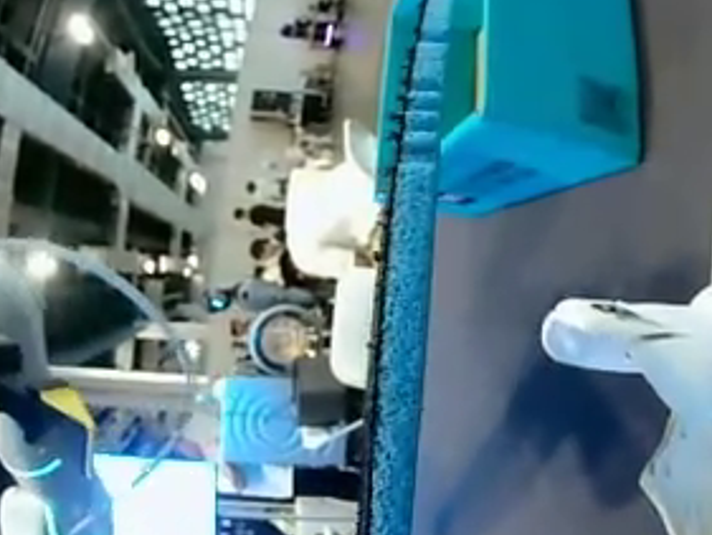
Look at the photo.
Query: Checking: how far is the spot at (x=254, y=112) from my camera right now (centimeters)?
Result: Its depth is about 730.4 cm.
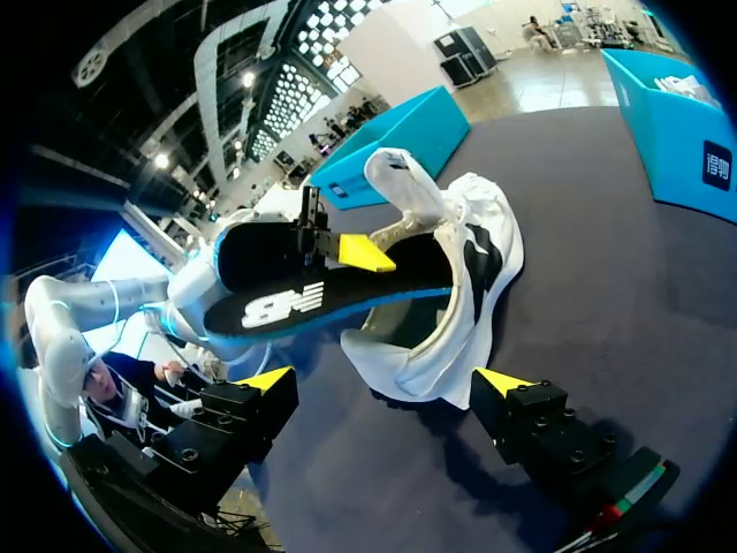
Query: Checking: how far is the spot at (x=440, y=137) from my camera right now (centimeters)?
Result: Its depth is about 45.2 cm.
